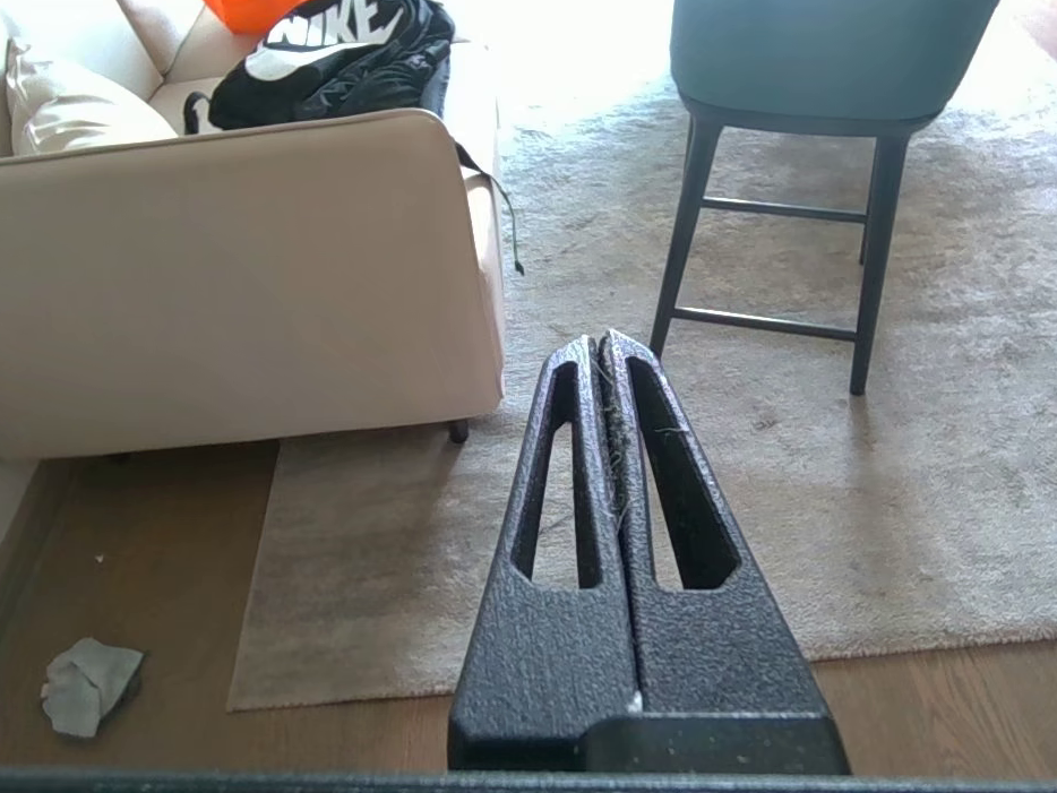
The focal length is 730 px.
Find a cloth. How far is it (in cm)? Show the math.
Location: (91, 684)
Endpoints: (46, 678), (122, 698)
Apparent size = sqrt((122 - 46)^2 + (698 - 678)^2) = 79 px
True size: about 11.6 cm
Depth = focal length * true size / apparent size = 730 * 11.6 / 79 = 107.2 cm
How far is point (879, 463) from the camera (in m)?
1.221
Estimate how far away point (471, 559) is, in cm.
117.4
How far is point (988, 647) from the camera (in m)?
1.027
